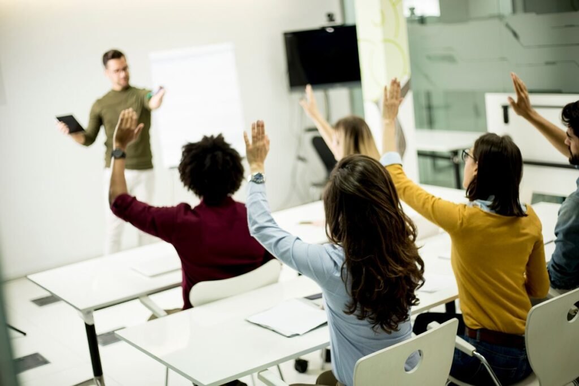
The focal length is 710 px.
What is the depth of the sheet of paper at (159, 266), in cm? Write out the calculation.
Edges: (132, 269), (179, 259)
Physical span ≈ 23.6 cm
Span in the image = √((179 − 132)² + (269 − 259)²) = 48 px
Distance = focal length × physical span ÷ span in the image = 710 × 23.6 ÷ 48 = 349.1 cm
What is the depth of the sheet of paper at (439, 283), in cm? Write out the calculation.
Edges: (418, 290), (456, 286)
Physical span ≈ 15.8 cm
Span in the image = √((456 − 418)² + (290 − 286)²) = 38 px
Distance = focal length × physical span ÷ span in the image = 710 × 15.8 ÷ 38 = 295.2 cm
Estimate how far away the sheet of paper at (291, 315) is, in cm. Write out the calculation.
Edges: (246, 320), (327, 316)
Physical span ≈ 30.0 cm
Span in the image = √((327 − 246)² + (320 − 316)²) = 81 px
Distance = focal length × physical span ÷ span in the image = 710 × 30.0 ÷ 81 = 263.0 cm
